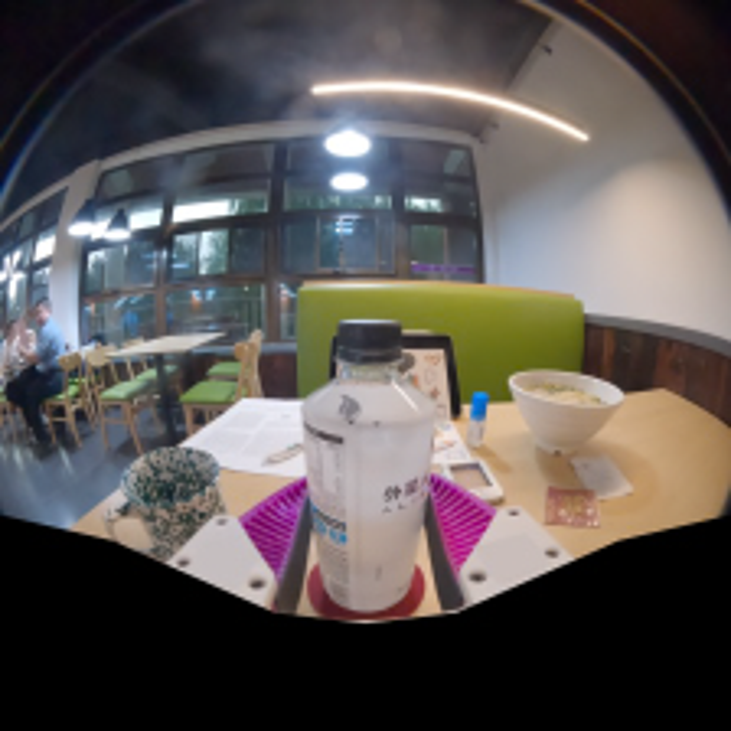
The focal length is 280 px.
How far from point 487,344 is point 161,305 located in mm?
3355

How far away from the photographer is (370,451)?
95 millimetres

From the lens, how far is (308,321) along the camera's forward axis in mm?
1224

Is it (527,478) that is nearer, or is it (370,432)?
(370,432)

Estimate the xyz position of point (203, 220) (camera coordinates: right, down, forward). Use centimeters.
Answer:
(-182.3, -160.3, 248.9)

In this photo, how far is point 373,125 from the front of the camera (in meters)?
2.135

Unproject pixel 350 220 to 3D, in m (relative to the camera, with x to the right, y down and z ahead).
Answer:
(-0.169, -1.470, 2.660)

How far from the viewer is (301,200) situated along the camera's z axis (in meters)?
2.577

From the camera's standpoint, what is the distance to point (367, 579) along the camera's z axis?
0.112 meters

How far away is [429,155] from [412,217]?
84.7 centimetres

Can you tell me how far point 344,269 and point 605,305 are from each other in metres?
2.387

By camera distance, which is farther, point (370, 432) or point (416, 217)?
point (416, 217)

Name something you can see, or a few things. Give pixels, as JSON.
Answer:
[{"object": "bowl", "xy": [566, 406]}, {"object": "water bottle", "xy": [367, 474]}]

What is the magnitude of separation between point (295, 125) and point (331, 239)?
1424 millimetres

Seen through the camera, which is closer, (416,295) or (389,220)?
(416,295)

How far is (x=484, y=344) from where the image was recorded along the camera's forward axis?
1162 mm

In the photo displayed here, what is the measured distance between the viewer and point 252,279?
271.9 cm

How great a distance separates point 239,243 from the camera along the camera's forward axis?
262.0 cm
